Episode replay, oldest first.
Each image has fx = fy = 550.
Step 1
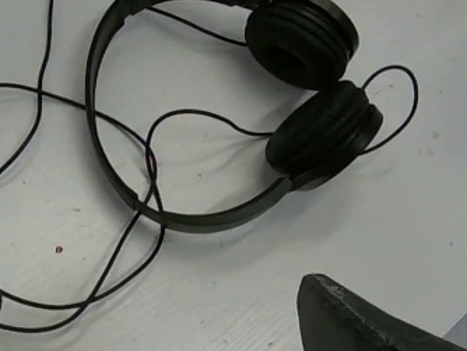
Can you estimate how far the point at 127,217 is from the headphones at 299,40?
About 0.145 m
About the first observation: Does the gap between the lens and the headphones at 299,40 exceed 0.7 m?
No
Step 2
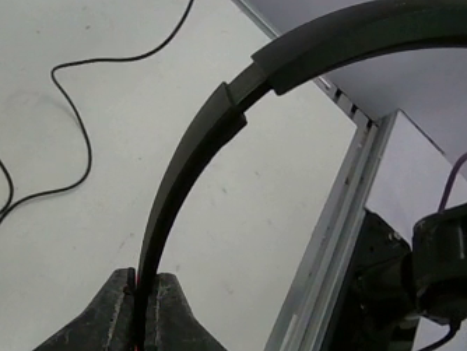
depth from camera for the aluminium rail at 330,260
About 0.566 m
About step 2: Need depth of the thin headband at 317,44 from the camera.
About 0.110 m
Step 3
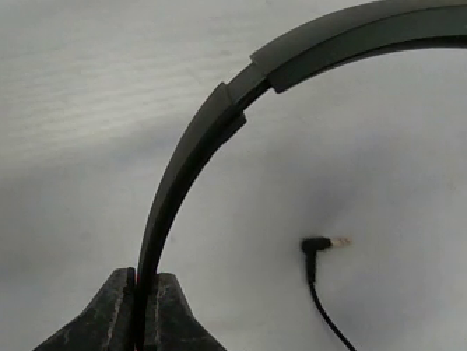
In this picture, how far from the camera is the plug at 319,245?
About 0.281 m
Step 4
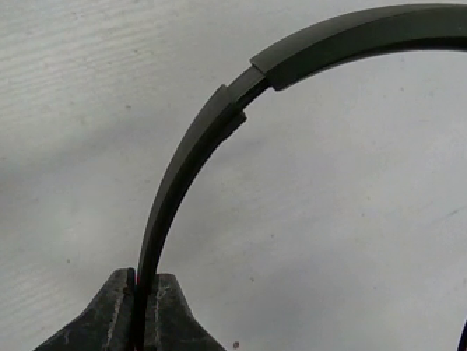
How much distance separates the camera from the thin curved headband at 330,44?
About 0.112 m
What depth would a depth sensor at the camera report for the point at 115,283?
About 0.128 m
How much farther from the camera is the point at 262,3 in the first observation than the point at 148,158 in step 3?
0.097 m
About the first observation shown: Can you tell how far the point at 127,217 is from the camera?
About 0.321 m
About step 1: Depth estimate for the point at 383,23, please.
About 0.443 m
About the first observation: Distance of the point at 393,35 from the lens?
About 0.442 m
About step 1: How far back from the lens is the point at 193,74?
About 0.369 m
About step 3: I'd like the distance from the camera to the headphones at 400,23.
About 0.110 m
